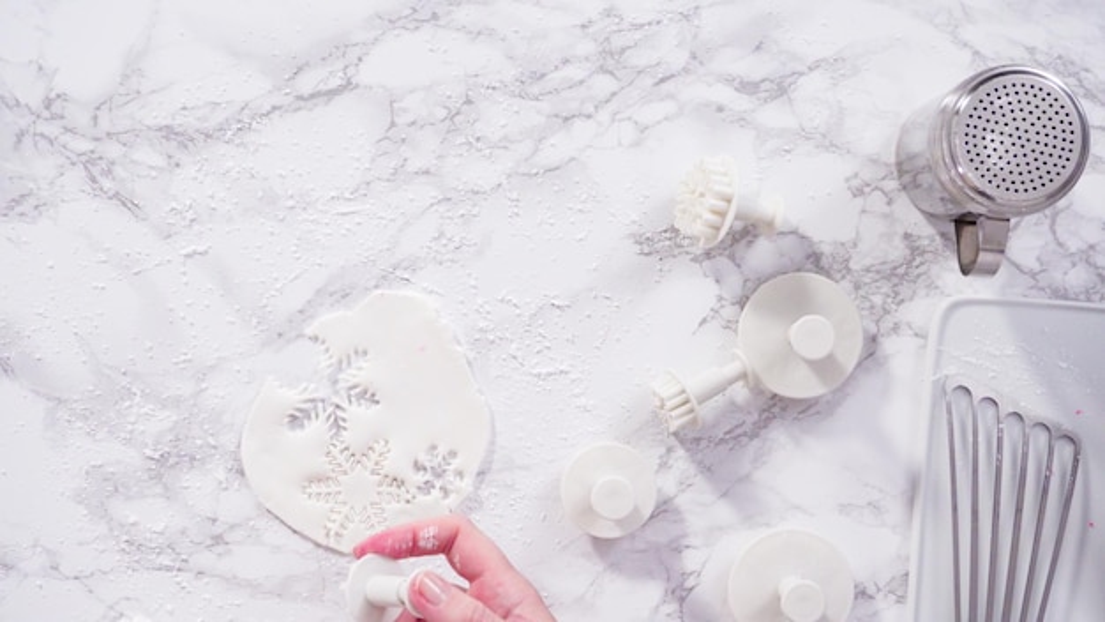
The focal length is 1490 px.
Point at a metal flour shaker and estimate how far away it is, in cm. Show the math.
Position in the image: (992, 156)
Opposite edges: (936, 216), (1061, 83)
Size in pixels = sqrt((1061 - 936)^2 + (216 - 83)^2) = 183 px
True size: about 8.9 cm
Depth = focal length * true size / size in pixels = 1490 * 8.9 / 183 = 72.5 cm
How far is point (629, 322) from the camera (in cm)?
77.9
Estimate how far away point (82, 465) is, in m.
0.777
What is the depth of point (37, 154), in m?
0.777
